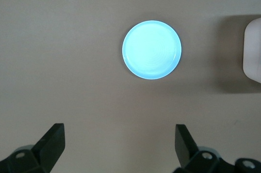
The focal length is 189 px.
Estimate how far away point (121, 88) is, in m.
0.624
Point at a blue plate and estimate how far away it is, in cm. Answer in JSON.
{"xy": [152, 50], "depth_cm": 60.5}
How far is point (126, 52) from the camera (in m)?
0.601
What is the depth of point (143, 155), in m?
0.654
